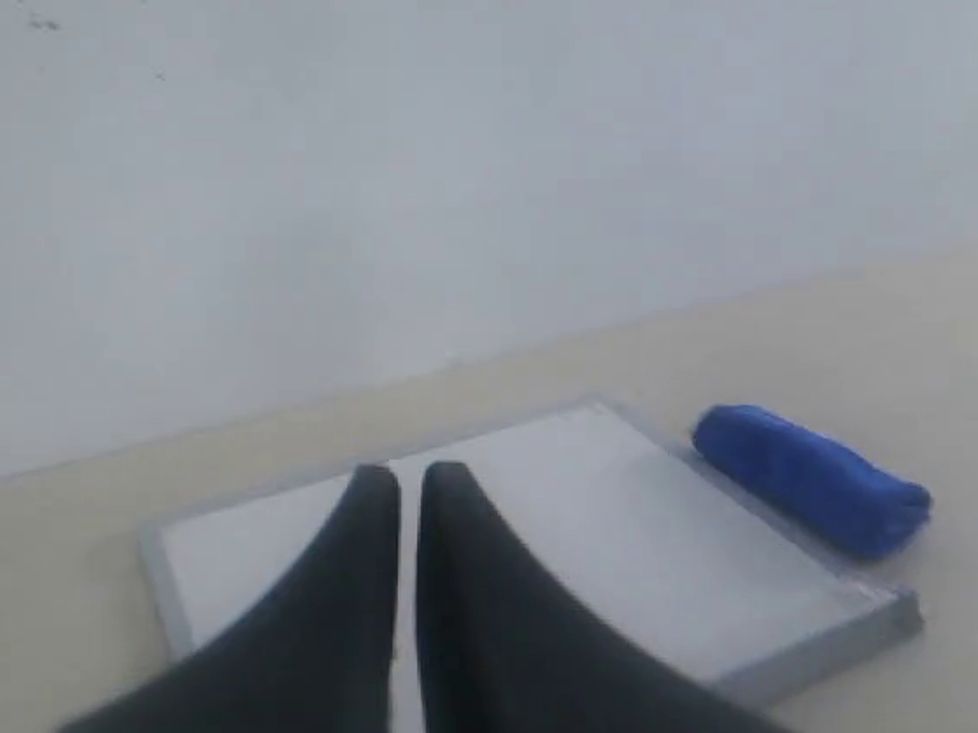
### Tell me if the blue cloth at (812, 477) would slide into a 4 cm opening without touching the sides. Yes or no?
No

### What is the distance between the blue cloth at (812, 477) and the whiteboard at (628, 542), measured point to point?
13.3 cm

